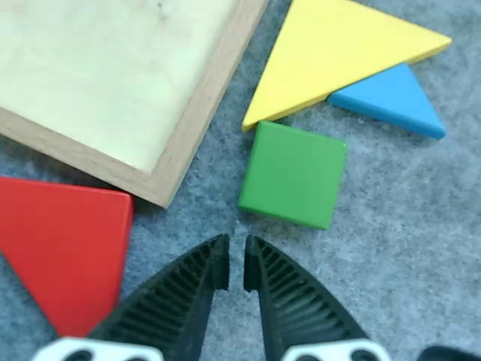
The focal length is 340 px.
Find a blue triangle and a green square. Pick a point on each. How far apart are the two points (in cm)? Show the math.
Blue triangle: pixel (391, 98), depth ~ 13.3 cm
Green square: pixel (293, 175), depth ~ 12.5 cm
Offset in the image plane ~ 4.9 cm
Depth offset = 13.3 - 12.5 = 0.8 cm
Straight-line distance = sqrt(offset in the image plane**2 + depth offset**2) = sqrt(4.9**2 + 0.8**2) = 5.0 cm
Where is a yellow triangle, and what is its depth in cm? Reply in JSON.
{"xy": [338, 49], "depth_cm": 13.5}
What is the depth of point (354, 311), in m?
0.13
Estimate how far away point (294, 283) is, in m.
0.10
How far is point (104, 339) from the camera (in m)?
0.08
